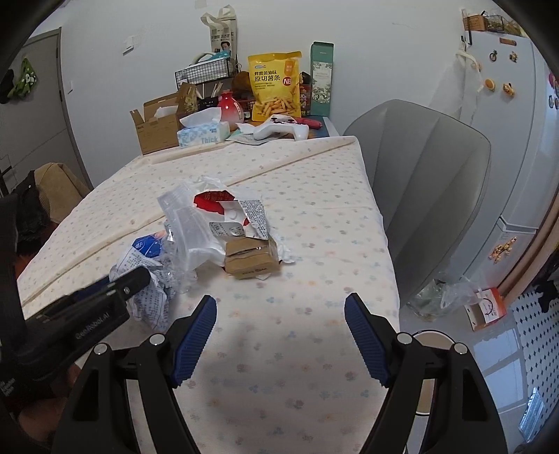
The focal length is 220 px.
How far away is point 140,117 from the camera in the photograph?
1.802 feet

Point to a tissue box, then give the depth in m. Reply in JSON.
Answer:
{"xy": [202, 134], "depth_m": 0.525}

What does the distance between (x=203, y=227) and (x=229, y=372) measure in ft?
0.45

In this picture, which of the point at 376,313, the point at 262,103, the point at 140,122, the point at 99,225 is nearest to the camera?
the point at 376,313

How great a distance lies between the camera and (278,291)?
0.700ft

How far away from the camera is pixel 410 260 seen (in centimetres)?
49.4

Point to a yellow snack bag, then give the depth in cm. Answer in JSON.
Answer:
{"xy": [275, 87], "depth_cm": 65.1}

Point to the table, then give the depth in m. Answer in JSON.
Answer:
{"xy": [314, 217], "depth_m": 0.298}

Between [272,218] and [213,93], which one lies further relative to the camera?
[213,93]

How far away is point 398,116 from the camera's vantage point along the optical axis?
0.50 meters

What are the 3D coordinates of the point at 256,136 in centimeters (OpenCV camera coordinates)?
(-6.5, -29.0, 54.9)

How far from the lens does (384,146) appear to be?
0.55 meters

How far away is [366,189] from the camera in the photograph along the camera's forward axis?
0.36 m

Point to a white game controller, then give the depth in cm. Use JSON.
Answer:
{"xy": [283, 129], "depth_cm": 53.4}

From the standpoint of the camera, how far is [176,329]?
0.265 ft

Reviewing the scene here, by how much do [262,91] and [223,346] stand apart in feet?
2.70

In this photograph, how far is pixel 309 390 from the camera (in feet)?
0.46

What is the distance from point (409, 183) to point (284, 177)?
0.38m

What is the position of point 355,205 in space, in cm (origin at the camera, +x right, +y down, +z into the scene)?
(11.9, -5.3, 31.8)

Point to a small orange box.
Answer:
(485, 307)

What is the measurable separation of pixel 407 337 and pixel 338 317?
0.12m

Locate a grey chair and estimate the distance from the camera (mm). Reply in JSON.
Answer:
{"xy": [430, 181], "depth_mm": 439}

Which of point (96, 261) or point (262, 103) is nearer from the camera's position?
point (96, 261)
